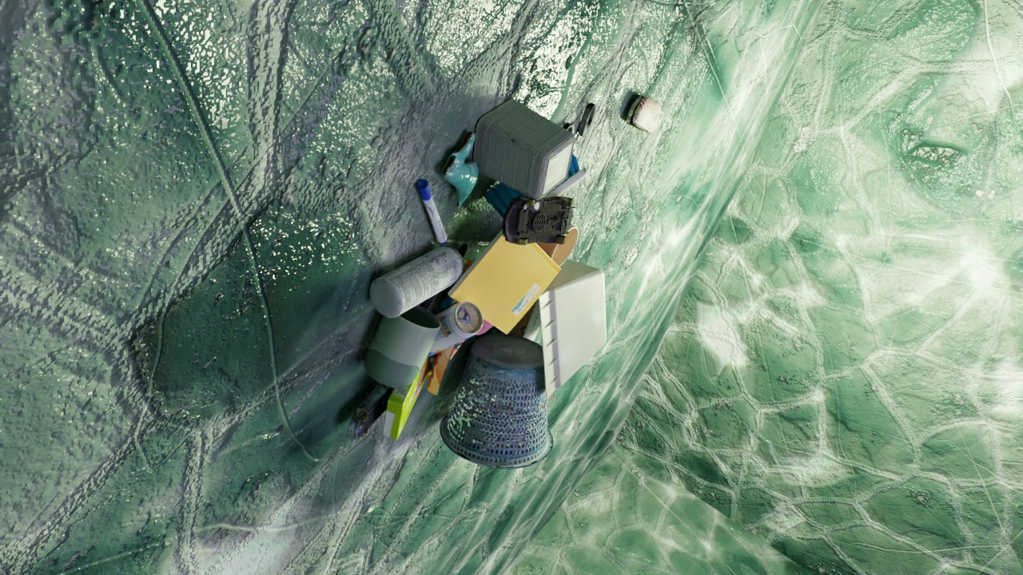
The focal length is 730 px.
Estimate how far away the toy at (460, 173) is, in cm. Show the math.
Edge pixels: (473, 132), (457, 206)
True span ~ 10.3 cm
Span in pixels = sqrt((473 - 457)**2 + (206 - 132)**2) = 76 px
Distance from the camera = focal length * true span / span in pixels = 730 * 10.3 / 76 = 98.9 cm
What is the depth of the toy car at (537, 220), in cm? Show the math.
Edge pixels: (503, 221), (571, 221)
True span ~ 9.9 cm
Span in pixels = 571 - 503 = 68 px
Distance from the camera = focal length * true span / span in pixels = 730 * 9.9 / 68 = 106.3 cm
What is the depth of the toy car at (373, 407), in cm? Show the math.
Edge pixels: (387, 387), (351, 436)
True span ~ 9.5 cm
Span in pixels = sqrt((387 - 351)**2 + (436 - 387)**2) = 61 px
Distance from the camera = focal length * true span / span in pixels = 730 * 9.5 / 61 = 113.7 cm
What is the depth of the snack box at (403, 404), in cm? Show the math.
Edge pixels: (426, 358), (389, 436)
True span ~ 13.6 cm
Span in pixels = sqrt((426 - 389)**2 + (436 - 358)**2) = 86 px
Distance from the camera = focal length * true span / span in pixels = 730 * 13.6 / 86 = 115.4 cm
